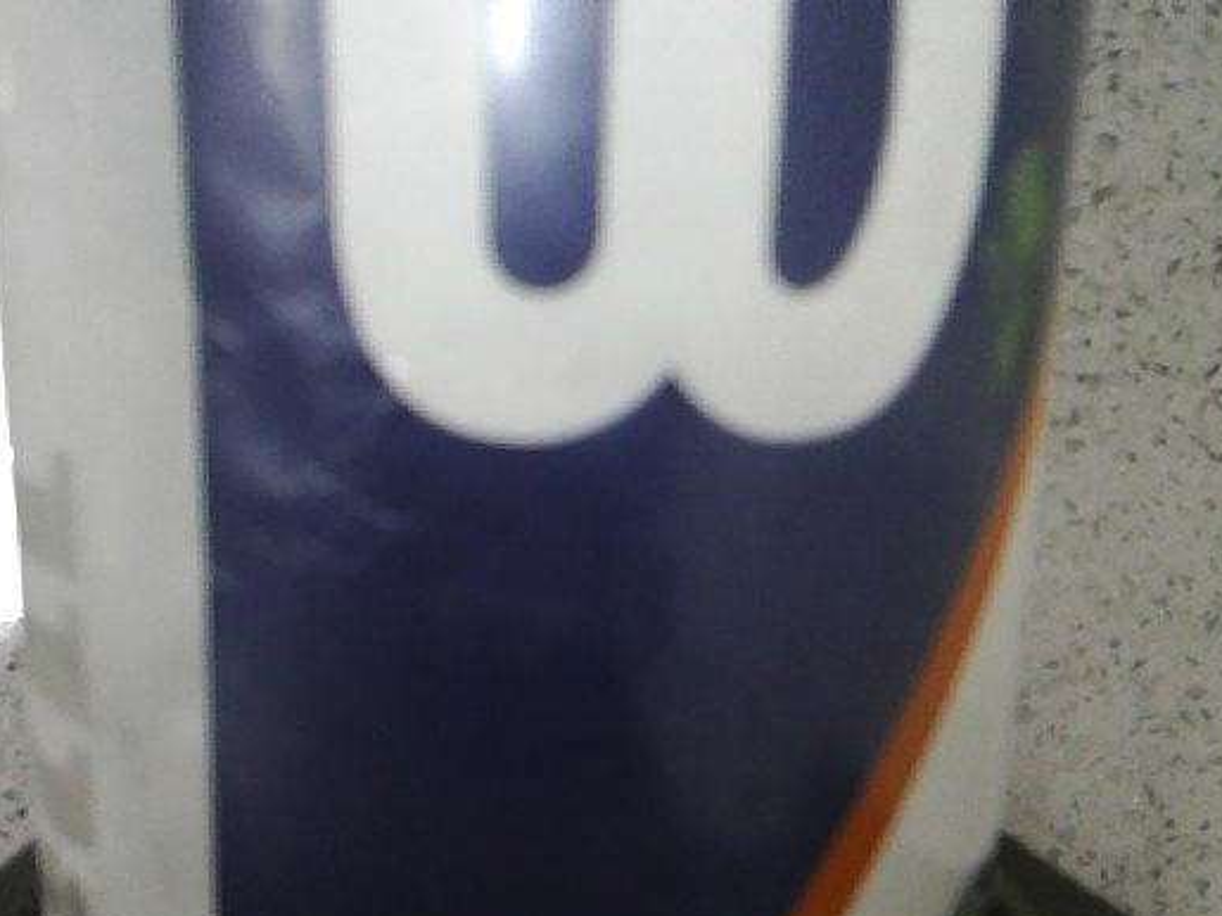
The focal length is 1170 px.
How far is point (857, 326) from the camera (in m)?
0.063
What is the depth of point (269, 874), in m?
0.066
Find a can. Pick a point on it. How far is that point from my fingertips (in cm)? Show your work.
Where the fingertips would meet: at (508, 862), depth ~ 11.7 cm
Can: at (525, 385), depth ~ 6.0 cm
Ahead = object depth - fingertip depth = 6.0 - 11.7 = -5.7 cm
Right of the fingertips ~ -0.1 cm
Down from the fingertips ~ -4.0 cm
Distance = sqrt(ahead**2 + right**2 + down**2) = sqrt((-5.7)**2 + (-0.1)**2 + (-4.0)**2) = 7.0 cm
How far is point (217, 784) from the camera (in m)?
0.065
